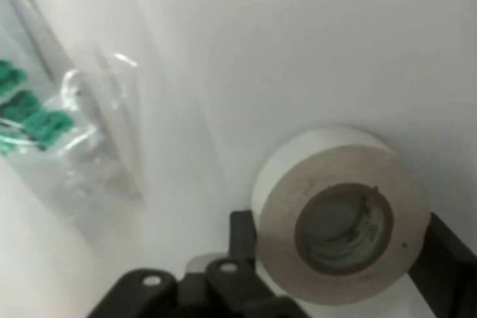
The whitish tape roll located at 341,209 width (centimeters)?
5.4

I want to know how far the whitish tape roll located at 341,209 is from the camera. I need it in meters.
0.168

